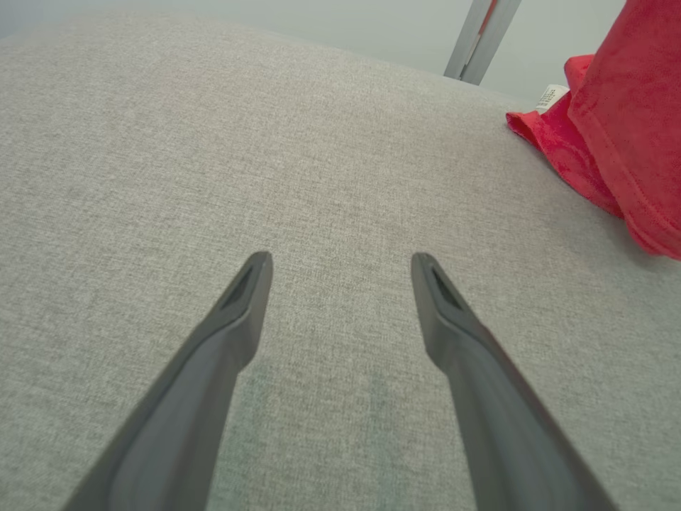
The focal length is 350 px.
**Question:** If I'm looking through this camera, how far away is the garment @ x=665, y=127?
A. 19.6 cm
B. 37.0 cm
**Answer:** A. 19.6 cm

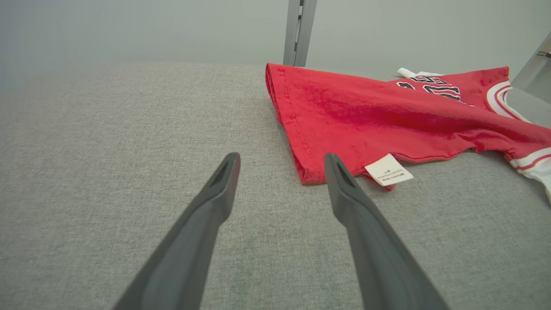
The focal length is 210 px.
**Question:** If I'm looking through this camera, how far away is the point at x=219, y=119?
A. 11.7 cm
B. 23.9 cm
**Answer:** B. 23.9 cm

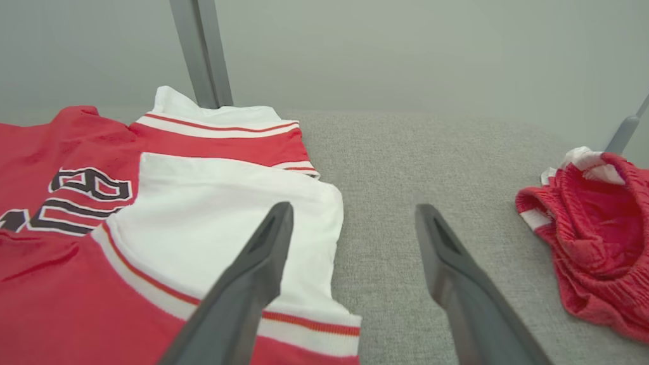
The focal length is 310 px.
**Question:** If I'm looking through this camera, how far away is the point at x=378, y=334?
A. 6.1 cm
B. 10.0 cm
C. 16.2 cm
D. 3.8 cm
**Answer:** C. 16.2 cm

